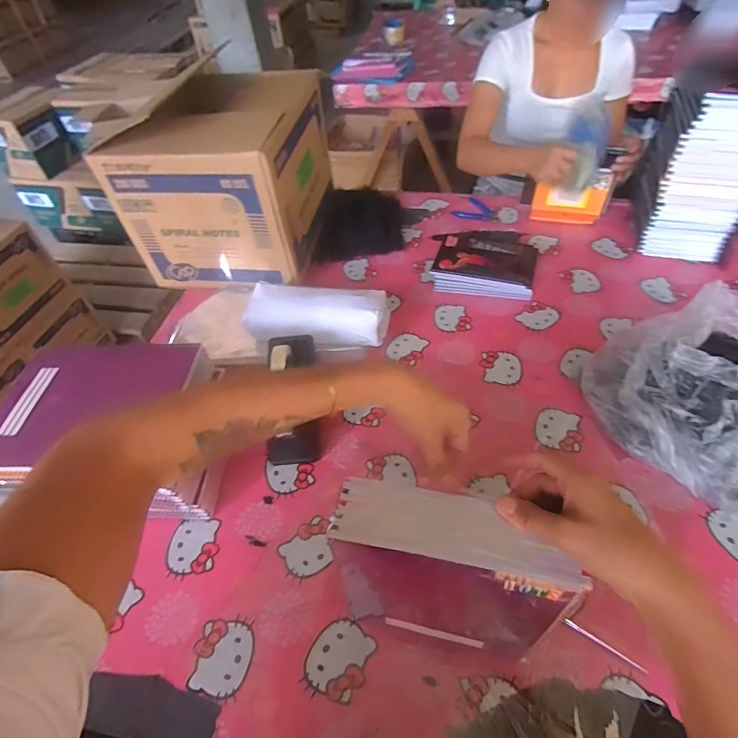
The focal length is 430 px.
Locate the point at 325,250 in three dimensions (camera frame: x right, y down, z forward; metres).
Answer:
(-0.103, -0.280, 1.042)

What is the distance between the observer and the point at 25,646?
19.5 centimetres

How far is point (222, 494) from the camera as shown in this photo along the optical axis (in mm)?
667

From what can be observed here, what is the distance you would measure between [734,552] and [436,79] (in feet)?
6.507

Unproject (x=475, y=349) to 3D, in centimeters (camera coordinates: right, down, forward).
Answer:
(20.4, -3.6, 82.8)

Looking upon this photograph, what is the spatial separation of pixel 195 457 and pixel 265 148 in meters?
0.640

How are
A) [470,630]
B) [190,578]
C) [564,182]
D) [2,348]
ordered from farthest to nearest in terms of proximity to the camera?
[2,348] → [564,182] → [190,578] → [470,630]

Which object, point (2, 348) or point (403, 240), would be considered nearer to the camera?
point (403, 240)

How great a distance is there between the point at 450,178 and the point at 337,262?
1489 millimetres

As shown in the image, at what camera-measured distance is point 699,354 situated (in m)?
0.579

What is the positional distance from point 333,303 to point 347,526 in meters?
0.480

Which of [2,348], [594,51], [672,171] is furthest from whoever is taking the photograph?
[2,348]

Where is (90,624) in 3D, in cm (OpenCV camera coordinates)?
(-14.5, 13.3, 22.1)

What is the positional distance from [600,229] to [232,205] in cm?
86.6

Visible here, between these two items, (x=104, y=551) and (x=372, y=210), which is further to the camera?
(x=372, y=210)

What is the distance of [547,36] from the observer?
3.673 ft

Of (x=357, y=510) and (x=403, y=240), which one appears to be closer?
(x=357, y=510)

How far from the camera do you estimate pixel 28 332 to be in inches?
67.41

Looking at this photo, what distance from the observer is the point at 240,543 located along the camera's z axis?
0.613m

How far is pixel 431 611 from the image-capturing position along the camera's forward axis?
0.535m

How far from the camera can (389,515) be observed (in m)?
0.373

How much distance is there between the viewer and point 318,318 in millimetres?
772

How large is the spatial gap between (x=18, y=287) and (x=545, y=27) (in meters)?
1.911
